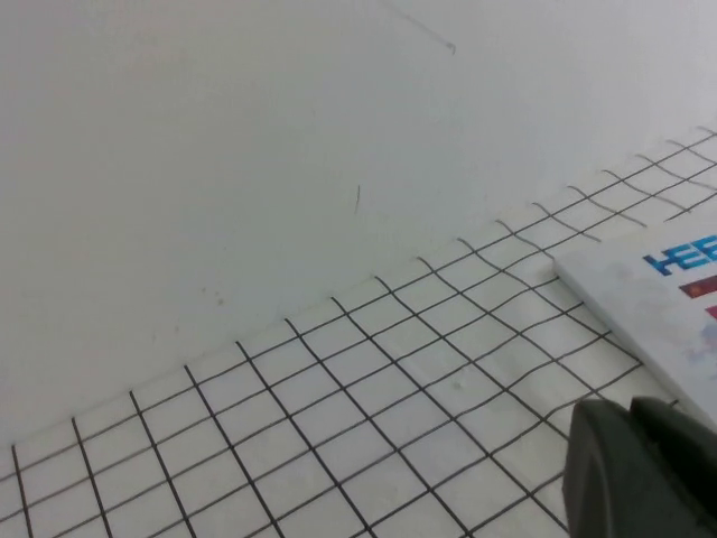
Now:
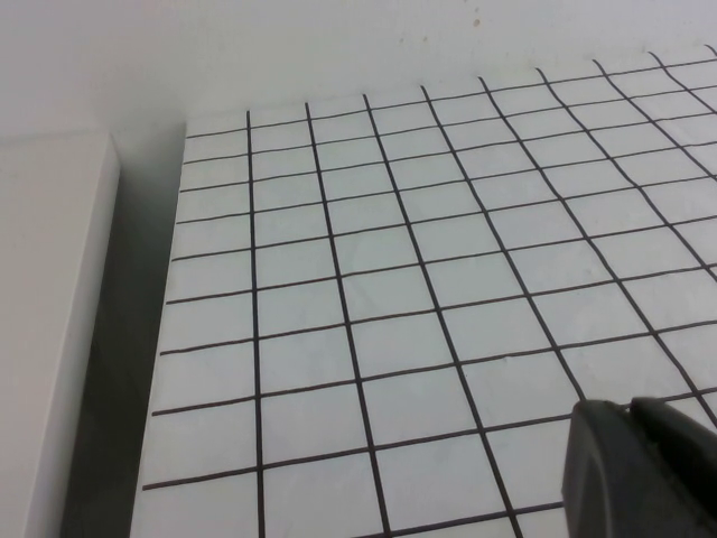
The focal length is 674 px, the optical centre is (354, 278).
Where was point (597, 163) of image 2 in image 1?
[360, 426]
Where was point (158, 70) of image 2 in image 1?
out of view
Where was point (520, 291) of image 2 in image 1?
out of view
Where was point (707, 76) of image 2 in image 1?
[427, 294]
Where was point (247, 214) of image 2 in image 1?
out of view
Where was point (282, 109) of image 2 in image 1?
[51, 431]
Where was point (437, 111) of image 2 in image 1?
[207, 396]
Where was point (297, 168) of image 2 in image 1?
[79, 518]
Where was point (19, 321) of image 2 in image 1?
out of view
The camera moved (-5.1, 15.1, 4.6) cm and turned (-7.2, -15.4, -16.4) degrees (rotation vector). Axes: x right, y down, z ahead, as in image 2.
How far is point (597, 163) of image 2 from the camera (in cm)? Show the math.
In image 1: (360, 426)
Lens distortion: small
Corrected for the turn = (360, 426) rotated by (7.2, 15.4, 16.4) degrees = (510, 365)
Parallax in y = 365 − 163 = 202 px
Pixels from centre = 365 − 278 = 87 px
Depth = (focal length × move down − pixels from centre × move ahead) ÷ parallax = (674 × 15.1 − 87 × 4.6) ÷ 202 = (10177.4 − 400.2) ÷ 202 = 9777.2 ÷ 202 = 48.4 cm
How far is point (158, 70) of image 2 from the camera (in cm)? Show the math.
In image 1: out of view, so can't triangulate
Depth ≈ 56.6 cm
